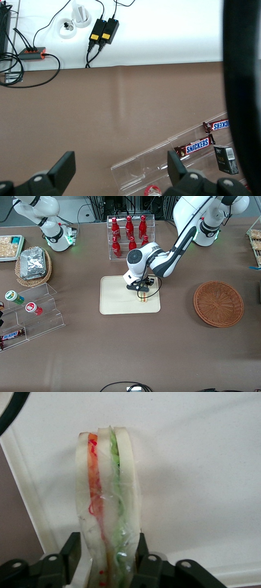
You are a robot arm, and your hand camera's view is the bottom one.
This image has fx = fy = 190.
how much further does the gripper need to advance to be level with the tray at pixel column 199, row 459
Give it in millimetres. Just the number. 30
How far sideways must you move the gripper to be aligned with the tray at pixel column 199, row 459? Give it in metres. right by 0.087
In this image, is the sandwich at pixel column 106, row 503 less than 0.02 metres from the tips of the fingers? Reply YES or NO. NO
